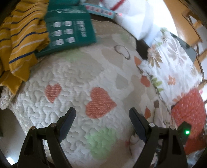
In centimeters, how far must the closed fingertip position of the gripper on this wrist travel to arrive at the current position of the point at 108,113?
8.9

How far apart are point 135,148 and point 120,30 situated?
0.616m

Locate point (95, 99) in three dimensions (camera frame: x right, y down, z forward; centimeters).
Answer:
(-1.9, 3.5, 21.1)

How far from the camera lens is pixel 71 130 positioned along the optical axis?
0.150 metres

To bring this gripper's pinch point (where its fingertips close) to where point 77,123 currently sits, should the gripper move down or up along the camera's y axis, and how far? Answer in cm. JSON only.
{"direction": "down", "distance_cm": 5.0}

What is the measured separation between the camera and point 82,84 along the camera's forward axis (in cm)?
20.8

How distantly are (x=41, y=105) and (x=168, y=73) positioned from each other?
1.952 feet

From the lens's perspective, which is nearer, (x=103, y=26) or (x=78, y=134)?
(x=78, y=134)

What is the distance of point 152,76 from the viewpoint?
0.407m

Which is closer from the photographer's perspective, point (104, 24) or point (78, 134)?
point (78, 134)

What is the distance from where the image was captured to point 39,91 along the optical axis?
0.142m

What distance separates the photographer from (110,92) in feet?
0.816

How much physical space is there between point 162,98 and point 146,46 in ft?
1.271

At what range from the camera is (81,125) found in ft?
0.545

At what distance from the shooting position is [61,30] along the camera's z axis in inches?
6.94

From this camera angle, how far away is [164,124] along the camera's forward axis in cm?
33.8

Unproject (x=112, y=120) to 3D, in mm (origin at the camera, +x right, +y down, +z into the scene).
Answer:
(29, 96, 208)

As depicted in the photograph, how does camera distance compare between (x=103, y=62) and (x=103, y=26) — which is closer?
(x=103, y=62)

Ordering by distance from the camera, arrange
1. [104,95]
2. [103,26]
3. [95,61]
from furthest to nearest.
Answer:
1. [103,26]
2. [95,61]
3. [104,95]

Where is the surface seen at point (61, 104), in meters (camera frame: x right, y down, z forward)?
(-0.094, 0.042, 0.160)

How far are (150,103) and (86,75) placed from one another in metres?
0.340

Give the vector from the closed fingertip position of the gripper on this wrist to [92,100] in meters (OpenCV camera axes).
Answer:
(-0.027, 0.002, 0.075)

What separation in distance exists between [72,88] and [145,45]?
0.584m

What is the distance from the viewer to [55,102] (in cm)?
15.5

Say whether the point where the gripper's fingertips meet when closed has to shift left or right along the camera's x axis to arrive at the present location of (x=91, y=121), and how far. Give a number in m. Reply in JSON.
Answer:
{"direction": "left", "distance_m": 0.027}

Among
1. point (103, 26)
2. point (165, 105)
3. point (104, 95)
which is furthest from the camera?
point (165, 105)

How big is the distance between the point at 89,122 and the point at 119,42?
452 mm
